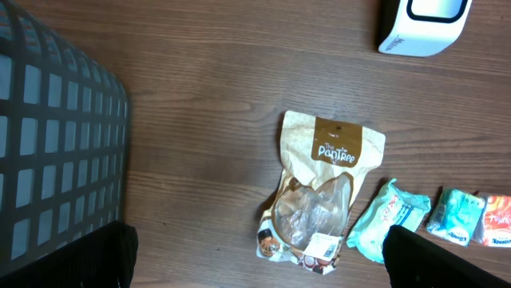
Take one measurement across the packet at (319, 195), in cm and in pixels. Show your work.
Actual span ≈ 21.2 cm
Opposite edges: (303, 266), (337, 121)
Apparent span = sqrt((337 - 303)^2 + (266 - 121)^2) = 149 px
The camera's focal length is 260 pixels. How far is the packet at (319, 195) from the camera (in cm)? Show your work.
Depth = focal length * actual span / apparent span = 260 * 21.2 / 149 = 37.0 cm
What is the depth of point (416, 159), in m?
0.40
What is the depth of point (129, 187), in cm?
39.5
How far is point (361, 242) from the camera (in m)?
0.38
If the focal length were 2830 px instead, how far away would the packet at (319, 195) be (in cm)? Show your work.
Depth = focal length * actual span / apparent span = 2830 * 21.2 / 149 = 402.7 cm
